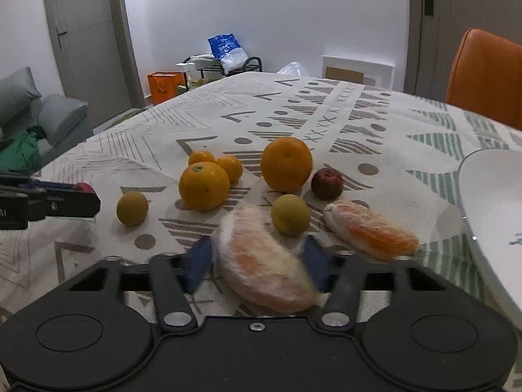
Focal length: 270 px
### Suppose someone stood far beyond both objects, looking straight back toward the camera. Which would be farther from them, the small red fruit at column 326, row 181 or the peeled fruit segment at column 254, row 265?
the peeled fruit segment

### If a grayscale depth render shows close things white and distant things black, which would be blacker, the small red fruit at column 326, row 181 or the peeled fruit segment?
the small red fruit

